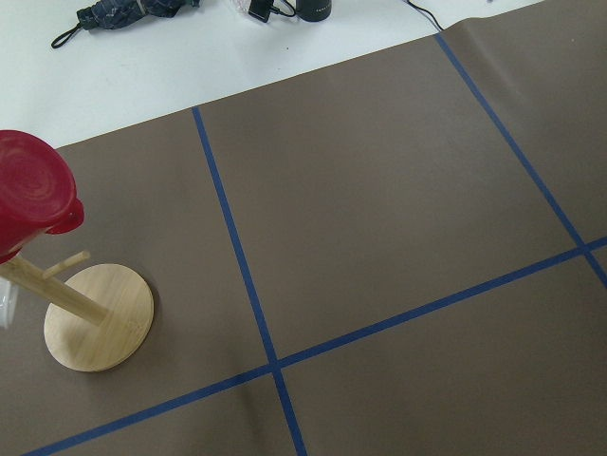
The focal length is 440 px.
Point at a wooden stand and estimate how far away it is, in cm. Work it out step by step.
Location: (100, 317)
Endpoints: (45, 323), (128, 269)
Apparent size = √((128 - 45)² + (323 - 269)²) = 99 px
Physical size ≈ 11.2 cm
Depth = focal length · physical size / apparent size = 440 · 11.2 / 99 = 49.8 cm
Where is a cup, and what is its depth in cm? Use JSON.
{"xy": [39, 201], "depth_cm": 27.7}
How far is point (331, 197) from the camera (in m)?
0.587
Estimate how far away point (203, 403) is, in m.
0.485
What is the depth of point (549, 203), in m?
0.568
